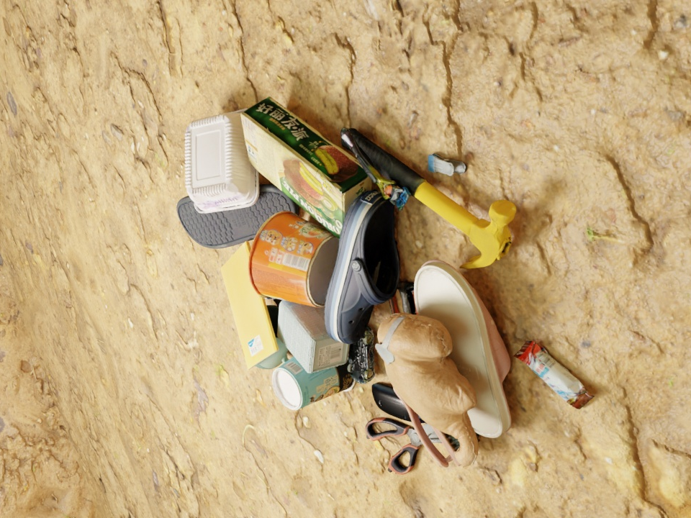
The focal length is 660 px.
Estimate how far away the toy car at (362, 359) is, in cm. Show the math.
Edges: (366, 327), (366, 383)
Real size across the view ≈ 9.2 cm
Size in pixels = 383 - 327 = 56 px
Depth = focal length * real size / size in pixels = 660 * 9.2 / 56 = 108.4 cm
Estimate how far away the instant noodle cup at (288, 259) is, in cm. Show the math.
Edges: (295, 214), (274, 298)
Real size across the view ≈ 14.0 cm
Size in pixels = sqrt((295 - 274)^2 + (298 - 214)^2) = 87 px
Depth = focal length * real size / size in pixels = 660 * 14.0 / 87 = 106.2 cm
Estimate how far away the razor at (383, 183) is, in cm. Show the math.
Edges: (340, 135), (406, 203)
Real size across the view ≈ 13.1 cm
Size in pixels = sqrt((406 - 340)^2 + (203 - 135)^2) = 95 px
Depth = focal length * real size / size in pixels = 660 * 13.1 / 95 = 91.0 cm
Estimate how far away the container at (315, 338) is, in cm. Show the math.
Edges: (283, 300), (331, 367)
Real size across the view ≈ 14.0 cm
Size in pixels = sqrt((331 - 283)^2 + (367 - 300)^2) = 82 px
Depth = focal length * real size / size in pixels = 660 * 14.0 / 82 = 112.7 cm
